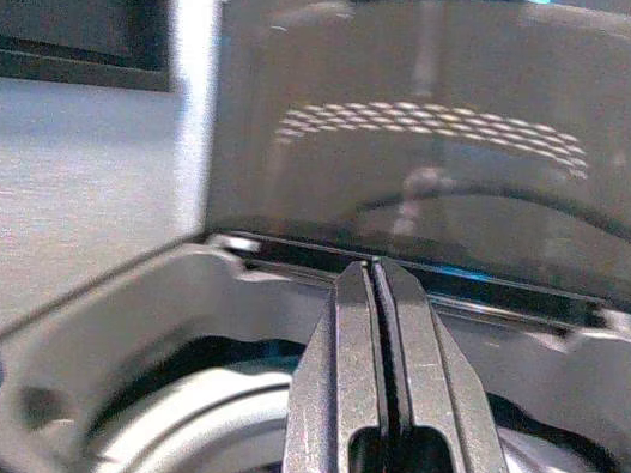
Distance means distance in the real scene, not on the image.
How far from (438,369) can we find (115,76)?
25.19 inches

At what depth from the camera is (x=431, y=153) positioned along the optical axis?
42.1cm

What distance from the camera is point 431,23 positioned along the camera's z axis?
1.269 feet

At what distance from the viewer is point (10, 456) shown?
0.26m

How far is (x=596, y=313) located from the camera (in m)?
0.38

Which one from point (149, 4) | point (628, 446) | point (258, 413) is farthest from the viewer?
point (149, 4)

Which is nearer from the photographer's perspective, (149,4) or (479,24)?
(479,24)

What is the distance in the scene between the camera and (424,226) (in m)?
0.44

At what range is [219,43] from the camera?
1.543 ft

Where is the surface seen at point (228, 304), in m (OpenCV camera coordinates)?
(-0.084, 0.065, 0.470)

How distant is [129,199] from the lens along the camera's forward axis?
668mm

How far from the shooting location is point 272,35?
17.51 inches

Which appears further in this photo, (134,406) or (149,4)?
(149,4)

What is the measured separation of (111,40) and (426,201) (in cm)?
45.3

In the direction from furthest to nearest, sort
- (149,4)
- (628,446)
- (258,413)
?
(149,4)
(258,413)
(628,446)

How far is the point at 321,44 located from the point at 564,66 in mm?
200

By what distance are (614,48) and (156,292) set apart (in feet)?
1.43

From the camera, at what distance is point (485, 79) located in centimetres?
38.6

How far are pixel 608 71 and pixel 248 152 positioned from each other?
319mm

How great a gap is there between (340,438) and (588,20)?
403 millimetres

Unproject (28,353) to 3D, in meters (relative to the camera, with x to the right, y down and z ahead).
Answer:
(-0.205, 0.084, 0.351)

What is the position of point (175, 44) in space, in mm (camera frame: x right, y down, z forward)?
(-195, -267, 662)
